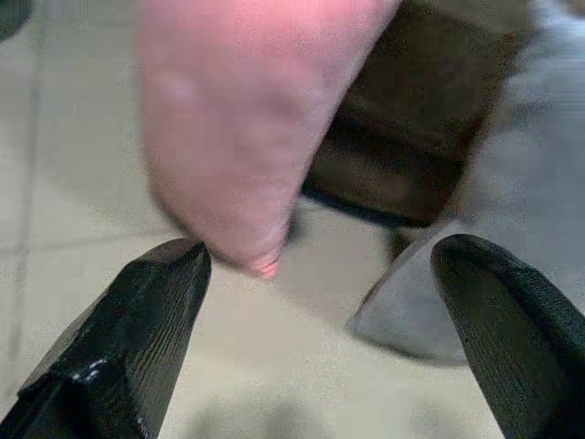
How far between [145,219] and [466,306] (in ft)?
1.654

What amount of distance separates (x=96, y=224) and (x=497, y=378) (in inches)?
20.95

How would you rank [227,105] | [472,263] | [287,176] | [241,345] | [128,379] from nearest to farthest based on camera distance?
[128,379], [472,263], [227,105], [287,176], [241,345]

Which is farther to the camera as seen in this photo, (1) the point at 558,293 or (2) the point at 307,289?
(2) the point at 307,289

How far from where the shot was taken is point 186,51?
27.9 cm

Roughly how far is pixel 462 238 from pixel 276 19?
0.703 feet

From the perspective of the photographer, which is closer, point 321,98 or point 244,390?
point 321,98

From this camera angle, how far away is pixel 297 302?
20.04 inches

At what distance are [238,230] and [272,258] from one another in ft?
0.331

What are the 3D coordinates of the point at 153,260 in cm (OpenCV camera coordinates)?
(-3.1, 0.8, 7.9)

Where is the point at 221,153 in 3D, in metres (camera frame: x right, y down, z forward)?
(-0.070, -0.062, 0.333)

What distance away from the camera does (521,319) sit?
0.226ft

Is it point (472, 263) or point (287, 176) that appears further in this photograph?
point (287, 176)

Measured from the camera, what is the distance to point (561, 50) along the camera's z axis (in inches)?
10.08

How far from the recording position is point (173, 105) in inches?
12.42

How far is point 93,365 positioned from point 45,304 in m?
0.473

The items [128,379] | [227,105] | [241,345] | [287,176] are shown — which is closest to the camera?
[128,379]

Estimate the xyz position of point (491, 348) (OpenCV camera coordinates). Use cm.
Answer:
(4.1, 2.7, 7.9)

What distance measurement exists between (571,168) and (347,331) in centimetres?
32.3

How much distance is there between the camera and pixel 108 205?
52.2 centimetres

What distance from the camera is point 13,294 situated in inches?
17.13

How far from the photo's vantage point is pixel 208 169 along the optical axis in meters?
0.353

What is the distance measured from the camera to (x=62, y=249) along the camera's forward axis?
0.476m
